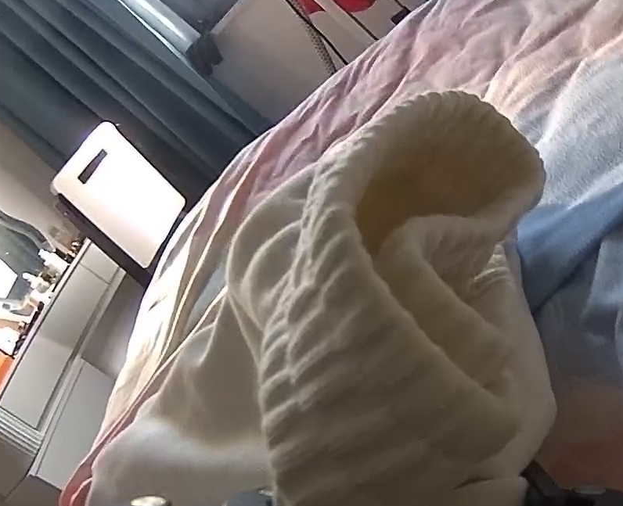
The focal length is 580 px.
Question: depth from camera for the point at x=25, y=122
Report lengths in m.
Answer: Around 2.14 metres

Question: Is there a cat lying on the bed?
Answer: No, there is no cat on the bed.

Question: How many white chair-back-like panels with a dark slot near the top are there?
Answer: Just one.

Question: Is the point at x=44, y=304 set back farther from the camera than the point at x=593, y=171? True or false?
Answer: True

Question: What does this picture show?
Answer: A cream-coloured piece of fabric with a ribbed edge is bunched up on a bed with pink and blue bedding, with a dark curtain and a white dresser in the background.

